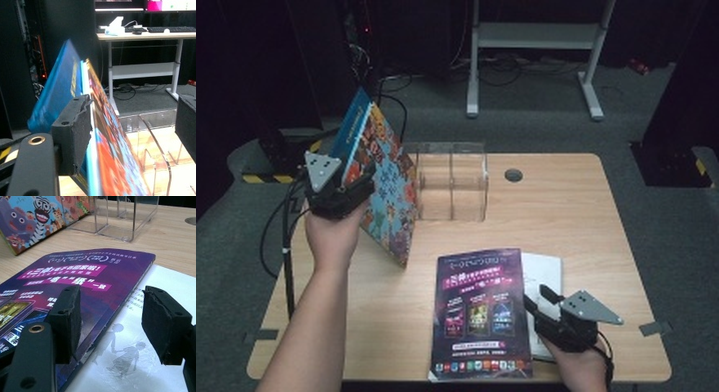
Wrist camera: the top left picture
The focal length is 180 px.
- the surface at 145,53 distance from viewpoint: 1.90 metres.
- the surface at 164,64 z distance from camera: 1.88 metres.
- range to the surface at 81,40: 1.56 metres.
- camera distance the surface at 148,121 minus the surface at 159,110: -1.37 metres.
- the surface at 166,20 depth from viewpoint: 1.80 metres.
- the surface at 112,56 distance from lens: 1.86 metres.
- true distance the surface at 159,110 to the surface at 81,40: 1.00 metres.
